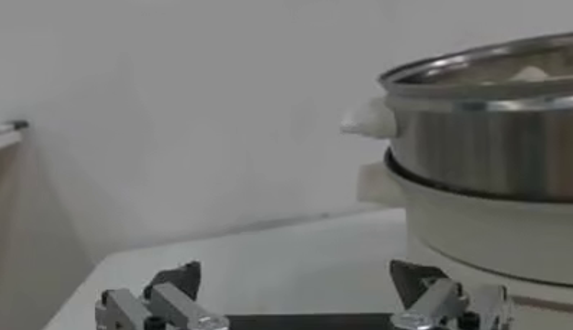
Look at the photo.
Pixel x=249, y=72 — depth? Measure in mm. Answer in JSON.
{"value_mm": 661}
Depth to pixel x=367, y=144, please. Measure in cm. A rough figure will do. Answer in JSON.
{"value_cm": 68}
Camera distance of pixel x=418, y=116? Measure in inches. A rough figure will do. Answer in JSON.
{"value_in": 13}
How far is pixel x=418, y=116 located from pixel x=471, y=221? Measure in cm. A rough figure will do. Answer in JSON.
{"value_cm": 8}
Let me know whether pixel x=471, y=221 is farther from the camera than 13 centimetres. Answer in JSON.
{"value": true}
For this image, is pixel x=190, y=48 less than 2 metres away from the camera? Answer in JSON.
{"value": true}
